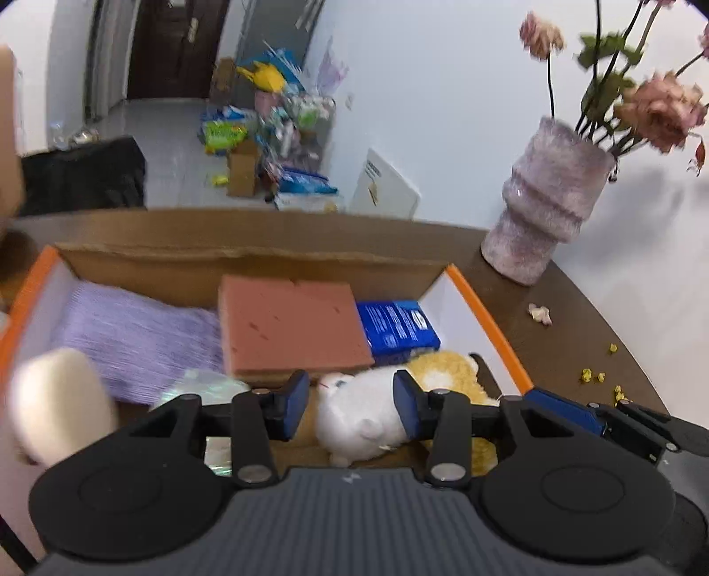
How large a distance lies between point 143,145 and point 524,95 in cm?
269.7

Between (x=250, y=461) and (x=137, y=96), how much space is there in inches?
185.93

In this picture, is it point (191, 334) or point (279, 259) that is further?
point (279, 259)

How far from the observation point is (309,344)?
212 mm

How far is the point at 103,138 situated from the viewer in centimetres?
206.4

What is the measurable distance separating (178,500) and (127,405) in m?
0.17

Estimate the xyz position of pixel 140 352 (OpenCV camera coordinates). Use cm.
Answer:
(-12.9, 3.4, 16.9)

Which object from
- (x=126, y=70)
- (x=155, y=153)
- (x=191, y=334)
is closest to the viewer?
(x=191, y=334)

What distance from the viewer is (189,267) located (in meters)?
0.21

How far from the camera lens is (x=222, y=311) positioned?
204mm

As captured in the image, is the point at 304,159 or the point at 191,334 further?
the point at 304,159

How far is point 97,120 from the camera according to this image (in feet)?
7.48

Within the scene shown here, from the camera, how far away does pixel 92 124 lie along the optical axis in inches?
86.11

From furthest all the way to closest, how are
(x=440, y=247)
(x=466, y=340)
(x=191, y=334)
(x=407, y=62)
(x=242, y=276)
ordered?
1. (x=407, y=62)
2. (x=440, y=247)
3. (x=466, y=340)
4. (x=242, y=276)
5. (x=191, y=334)

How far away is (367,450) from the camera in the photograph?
0.592 ft

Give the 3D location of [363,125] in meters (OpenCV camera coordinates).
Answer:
(0.045, -0.761, 1.345)

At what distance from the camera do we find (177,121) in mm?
2661

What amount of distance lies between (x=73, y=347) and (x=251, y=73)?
8.345ft

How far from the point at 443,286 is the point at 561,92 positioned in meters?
0.61

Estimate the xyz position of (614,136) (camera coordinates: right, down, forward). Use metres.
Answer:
(0.339, -0.208, 0.292)

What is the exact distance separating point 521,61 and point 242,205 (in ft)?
5.15

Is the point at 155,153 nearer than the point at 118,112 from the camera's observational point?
Yes

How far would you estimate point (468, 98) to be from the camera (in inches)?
31.12
